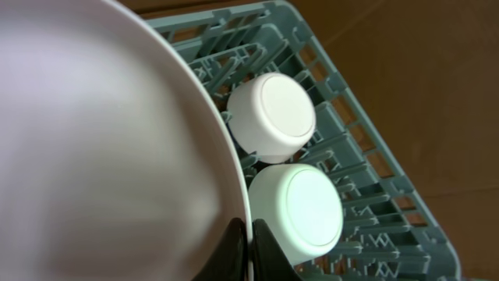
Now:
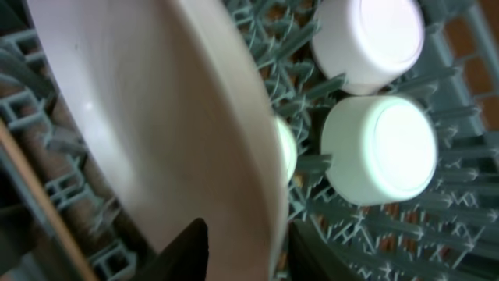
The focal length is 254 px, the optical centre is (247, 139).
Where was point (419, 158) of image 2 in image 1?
[328, 214]
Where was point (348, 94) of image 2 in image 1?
[266, 164]
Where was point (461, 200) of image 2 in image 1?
[378, 240]
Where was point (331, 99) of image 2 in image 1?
[253, 169]
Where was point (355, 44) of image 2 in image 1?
[262, 126]
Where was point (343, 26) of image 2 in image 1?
[250, 112]
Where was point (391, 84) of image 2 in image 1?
[302, 149]
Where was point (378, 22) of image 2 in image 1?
[278, 107]
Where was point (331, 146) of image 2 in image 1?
[255, 214]
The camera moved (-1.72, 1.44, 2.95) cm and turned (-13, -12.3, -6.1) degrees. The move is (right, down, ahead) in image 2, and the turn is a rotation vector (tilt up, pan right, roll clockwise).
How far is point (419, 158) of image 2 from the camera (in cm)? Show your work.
In image 1: (328, 214)
Lens distortion: small
Without the rotation = (328, 214) rotated by (13, 12.3, 6.1) degrees = (382, 170)
Shift in x = 382 - 419 = -37 px
Pixels from centre = 382 - 247 = 135 px
Depth = (focal length * move right - pixels from centre * move ahead) / shift = (254 * (-1.72) - 135 * 2.95) / (-37) = (-436.88 - 398.25) / (-37) = -835.13 / (-37) = 22.6 cm
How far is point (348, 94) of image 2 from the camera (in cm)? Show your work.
In image 1: (266, 164)
Lens distortion: small
Without the rotation = (266, 164) rotated by (13, 12.3, 6.1) degrees = (323, 111)
Shift in x = 323 - 348 = -25 px
Pixels from centre = 323 - 247 = 76 px
Depth = (focal length * move right - pixels from centre * move ahead) / shift = (254 * (-1.72) - 76 * 2.95) / (-25) = (-436.88 - 224.2) / (-25) = -661.08 / (-25) = 26.4 cm
